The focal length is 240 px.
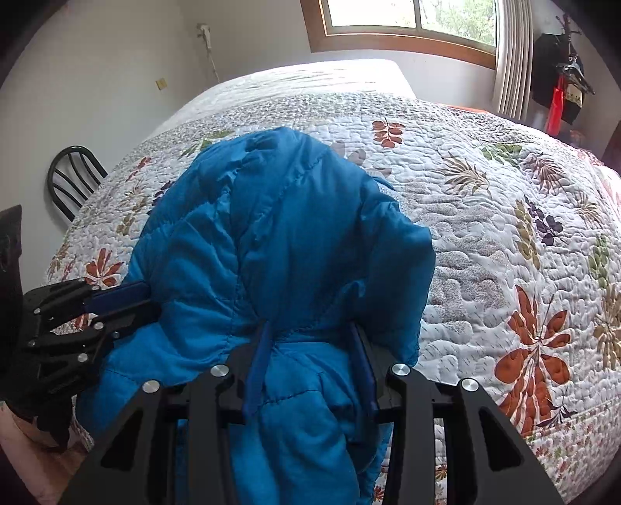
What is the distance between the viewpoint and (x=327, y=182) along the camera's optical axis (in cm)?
12.4

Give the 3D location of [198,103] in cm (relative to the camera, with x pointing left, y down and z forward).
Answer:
(49.2, -71.0, 78.2)

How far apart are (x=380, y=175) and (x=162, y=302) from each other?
26.0cm

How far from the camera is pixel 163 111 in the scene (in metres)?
1.21

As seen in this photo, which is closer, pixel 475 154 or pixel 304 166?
pixel 304 166

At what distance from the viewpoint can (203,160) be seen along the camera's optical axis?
6.11 inches

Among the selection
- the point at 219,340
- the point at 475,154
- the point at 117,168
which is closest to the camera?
the point at 219,340

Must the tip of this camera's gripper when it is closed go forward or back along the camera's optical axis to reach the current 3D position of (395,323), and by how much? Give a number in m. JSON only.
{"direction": "back", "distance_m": 0.027}

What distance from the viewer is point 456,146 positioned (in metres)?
0.28

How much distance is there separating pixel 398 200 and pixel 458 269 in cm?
9.9

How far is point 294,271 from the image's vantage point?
0.396 ft

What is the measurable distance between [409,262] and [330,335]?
54 millimetres

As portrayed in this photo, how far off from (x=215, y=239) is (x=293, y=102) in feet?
1.59

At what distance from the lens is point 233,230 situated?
5.13 inches

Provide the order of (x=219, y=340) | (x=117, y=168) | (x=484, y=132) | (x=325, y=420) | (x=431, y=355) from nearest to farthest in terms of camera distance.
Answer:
(x=325, y=420) < (x=219, y=340) < (x=431, y=355) < (x=484, y=132) < (x=117, y=168)

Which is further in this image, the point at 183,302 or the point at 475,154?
the point at 475,154

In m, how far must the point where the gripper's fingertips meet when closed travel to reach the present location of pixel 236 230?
0.07

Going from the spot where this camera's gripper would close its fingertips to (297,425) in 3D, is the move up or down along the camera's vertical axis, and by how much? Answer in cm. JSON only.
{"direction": "down", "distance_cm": 2.8}

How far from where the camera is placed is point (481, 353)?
0.14m

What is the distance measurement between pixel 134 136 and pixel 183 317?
1.66 m

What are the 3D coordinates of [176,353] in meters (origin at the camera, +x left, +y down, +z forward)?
(0.077, 0.051, 0.115)

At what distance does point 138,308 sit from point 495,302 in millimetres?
273

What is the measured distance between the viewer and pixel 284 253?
121 millimetres

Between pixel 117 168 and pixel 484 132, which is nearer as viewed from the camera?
pixel 484 132

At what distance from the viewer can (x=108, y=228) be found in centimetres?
34.9

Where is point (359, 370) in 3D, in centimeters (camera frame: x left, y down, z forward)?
(-2.0, 4.2, 8.9)

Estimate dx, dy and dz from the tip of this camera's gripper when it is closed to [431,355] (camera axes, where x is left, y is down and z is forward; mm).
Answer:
(-88, 29, 20)
